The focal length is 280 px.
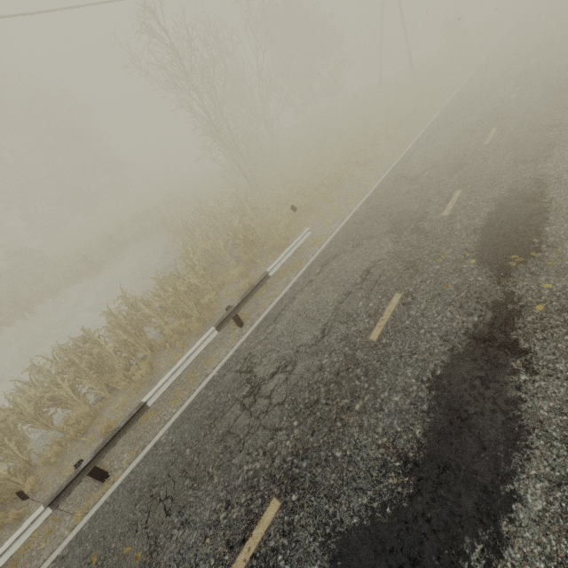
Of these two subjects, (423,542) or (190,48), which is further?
(190,48)

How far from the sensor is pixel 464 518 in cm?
375

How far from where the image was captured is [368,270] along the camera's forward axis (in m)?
8.29

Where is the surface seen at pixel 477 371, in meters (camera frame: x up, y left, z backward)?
(-1.55, -3.44, -5.04)

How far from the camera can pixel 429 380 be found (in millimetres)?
5234

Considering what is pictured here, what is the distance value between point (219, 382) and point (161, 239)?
1759cm

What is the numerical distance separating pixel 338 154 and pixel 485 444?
17158 millimetres

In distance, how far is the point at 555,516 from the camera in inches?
137

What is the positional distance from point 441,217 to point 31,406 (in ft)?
45.7

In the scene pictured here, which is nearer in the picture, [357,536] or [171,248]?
[357,536]

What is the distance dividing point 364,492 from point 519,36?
3346 cm

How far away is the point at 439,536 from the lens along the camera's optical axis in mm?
3715

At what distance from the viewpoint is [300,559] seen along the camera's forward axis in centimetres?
407

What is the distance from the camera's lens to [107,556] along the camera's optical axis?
5227 millimetres

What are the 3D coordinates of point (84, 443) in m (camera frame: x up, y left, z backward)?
(-4.53, 5.66, -8.07)

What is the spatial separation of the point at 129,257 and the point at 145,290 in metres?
7.92

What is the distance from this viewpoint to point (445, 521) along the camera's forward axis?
3.80 meters

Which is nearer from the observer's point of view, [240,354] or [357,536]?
[357,536]

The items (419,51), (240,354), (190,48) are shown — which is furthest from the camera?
(419,51)

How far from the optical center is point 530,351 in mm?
4965

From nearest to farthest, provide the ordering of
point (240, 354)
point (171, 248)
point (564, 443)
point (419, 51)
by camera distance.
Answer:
point (564, 443) → point (240, 354) → point (171, 248) → point (419, 51)
